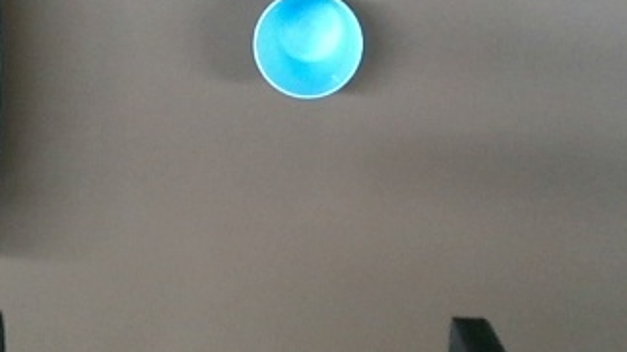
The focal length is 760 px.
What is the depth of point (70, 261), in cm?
66.3
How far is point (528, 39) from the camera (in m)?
0.605
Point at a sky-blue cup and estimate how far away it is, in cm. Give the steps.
Position in the image: (305, 35)
Edges: (253, 44), (362, 44)
Size in the image = 362 - 253 = 109 px
Real size ≈ 8.1 cm
Depth = focal length × real size / size in the image = 760 × 8.1 / 109 = 56.5 cm
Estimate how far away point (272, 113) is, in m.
0.629
